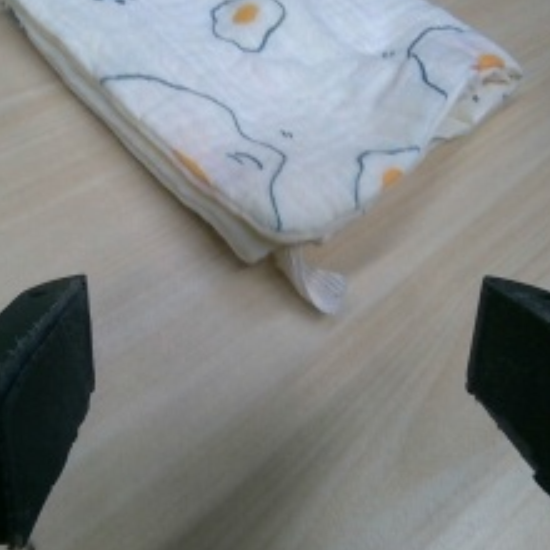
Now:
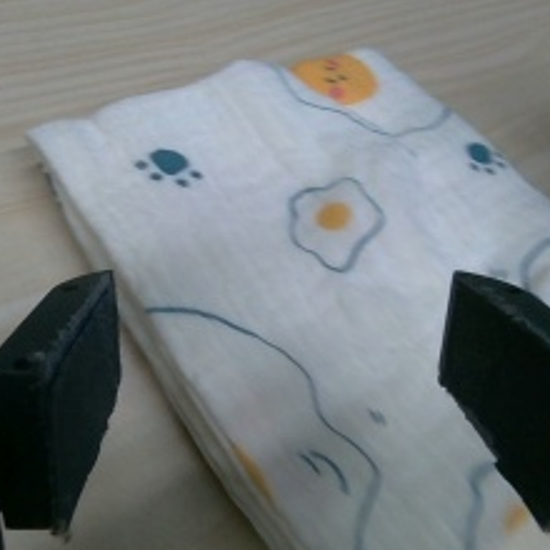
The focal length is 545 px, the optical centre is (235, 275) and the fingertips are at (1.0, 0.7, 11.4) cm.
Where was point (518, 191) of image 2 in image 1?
out of view
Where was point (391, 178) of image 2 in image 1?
out of view
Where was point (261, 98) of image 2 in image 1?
out of view
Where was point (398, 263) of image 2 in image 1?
[301, 45]
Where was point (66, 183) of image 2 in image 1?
[25, 6]
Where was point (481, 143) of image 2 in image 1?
out of view
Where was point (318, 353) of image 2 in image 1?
[239, 100]
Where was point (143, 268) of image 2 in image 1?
[95, 54]
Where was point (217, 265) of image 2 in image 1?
[154, 48]
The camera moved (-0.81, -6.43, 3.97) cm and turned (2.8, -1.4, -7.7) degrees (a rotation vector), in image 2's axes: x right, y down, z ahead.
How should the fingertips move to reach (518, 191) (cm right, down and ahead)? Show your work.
Match in image 1: out of view, so can't triangulate
Depth ≈ 19.1 cm
Right of the camera = (x − centre x) × depth ÷ focal length = (518 − 235) × 19.1 ÷ 545 = 9.9 cm
Down from the camera = (y − centre y) × depth ÷ focal length = (191 − 275) × 19.1 ÷ 545 = -2.9 cm
From the fingertips = (right, down, depth) − fingertips = (9.9, -2.9, 19.1) − (1.0, 0.7, 11.4) = (8.9, -3.6, 7.7) cm
Between the fingers? no
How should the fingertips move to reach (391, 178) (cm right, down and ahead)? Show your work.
Match in image 1: out of view, so can't triangulate
Depth ≈ 17.0 cm
Right of the camera = (x − centre x) × depth ÷ focal length = (391 − 235) × 17.0 ÷ 545 = 4.9 cm
Down from the camera = (y − centre y) × depth ÷ focal length = (178 − 275) × 17.0 ÷ 545 = -3.0 cm
From the fingertips = (right, down, depth) − fingertips = (4.9, -3.0, 17.0) − (1.0, 0.7, 11.4) = (3.9, -3.7, 5.6) cm
Between the fingers? no
